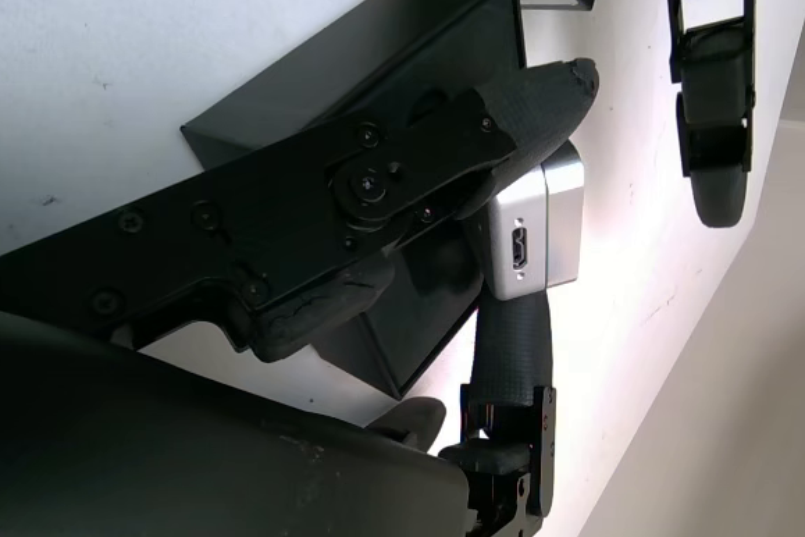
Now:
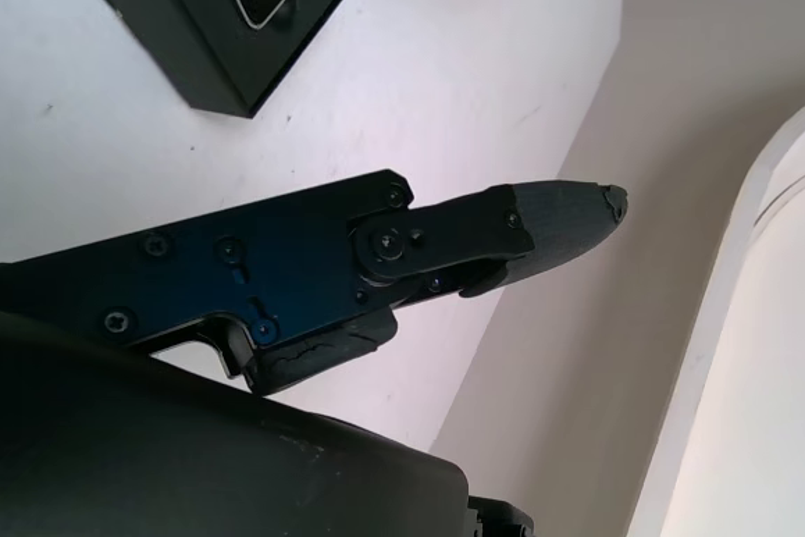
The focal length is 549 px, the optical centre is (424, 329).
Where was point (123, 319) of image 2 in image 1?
on the gripper
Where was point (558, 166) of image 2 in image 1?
[678, 349]
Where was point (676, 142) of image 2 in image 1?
[801, 325]
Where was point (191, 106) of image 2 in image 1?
[319, 355]
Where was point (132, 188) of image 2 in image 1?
hidden
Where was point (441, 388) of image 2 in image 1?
out of view
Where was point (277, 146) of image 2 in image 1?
hidden
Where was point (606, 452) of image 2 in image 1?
out of view
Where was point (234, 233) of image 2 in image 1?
on the gripper
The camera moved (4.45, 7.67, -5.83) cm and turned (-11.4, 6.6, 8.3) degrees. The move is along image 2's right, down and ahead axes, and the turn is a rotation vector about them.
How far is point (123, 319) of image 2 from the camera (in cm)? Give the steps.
In image 1: it moves with the camera, so can't triangulate
Depth by eye ≈ 7.2 cm
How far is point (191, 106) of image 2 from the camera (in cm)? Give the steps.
In image 1: (319, 355)
Lens distortion: small
With the camera's turn undone = (319, 355) rotated by (11.4, -6.6, -8.3) degrees = (248, 265)
Parallax in y = 265 - 106 = 159 px
Pixels from centre = 265 - 329 = -64 px
Depth = (focal length * move down - pixels from centre * move ahead) / parallax = (549 * 7.67 - (-64) * (-5.83)) / 159 = (4210.83 - 373.12) / 159 = 3837.71 / 159 = 24.1 cm
